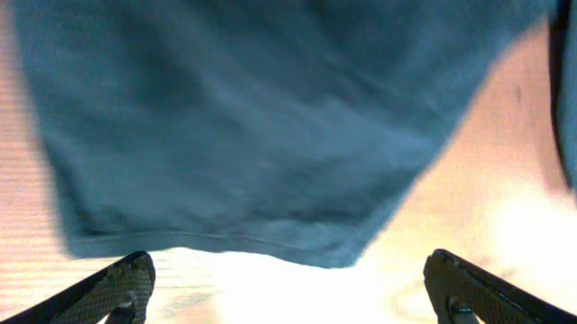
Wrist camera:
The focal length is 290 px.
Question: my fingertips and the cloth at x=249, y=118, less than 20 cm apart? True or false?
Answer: True

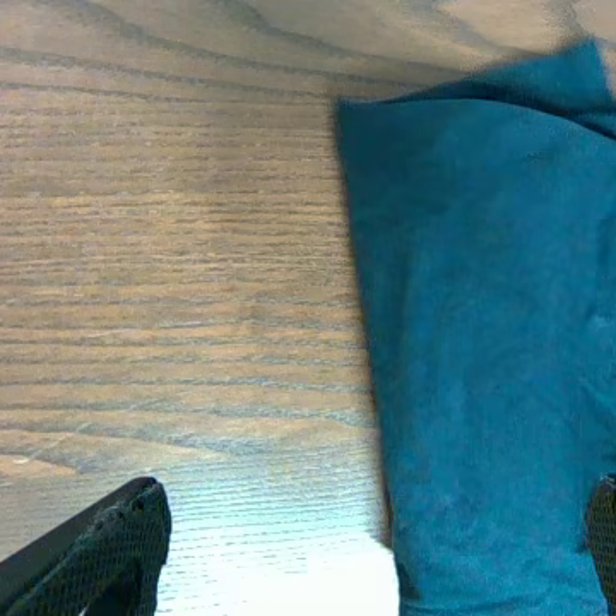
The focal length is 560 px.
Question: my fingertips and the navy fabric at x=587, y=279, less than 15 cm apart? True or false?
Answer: False

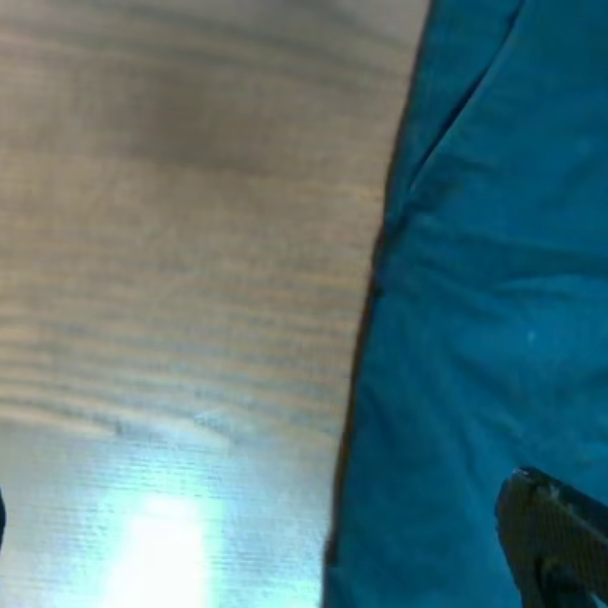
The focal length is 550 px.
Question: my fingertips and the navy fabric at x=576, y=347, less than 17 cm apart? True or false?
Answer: False

